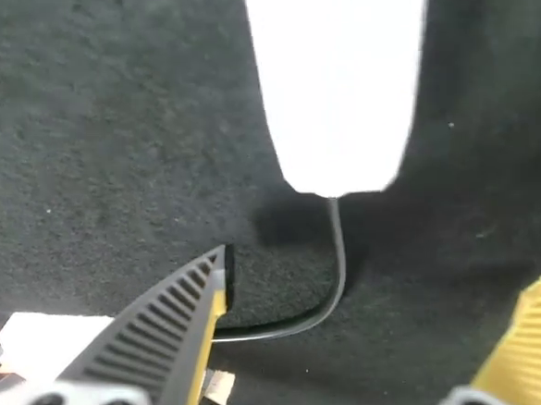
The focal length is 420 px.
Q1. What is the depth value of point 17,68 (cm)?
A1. About 10.1 cm.

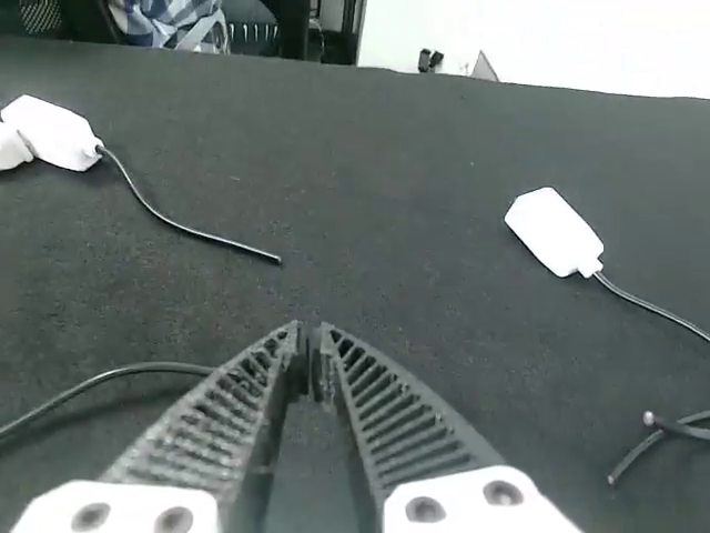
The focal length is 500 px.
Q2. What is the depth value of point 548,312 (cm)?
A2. About 24.7 cm.

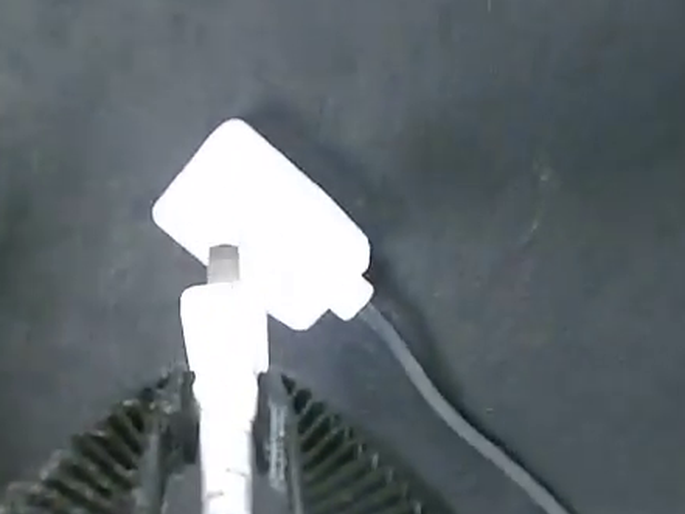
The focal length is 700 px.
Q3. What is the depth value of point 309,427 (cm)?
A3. About 11.3 cm.

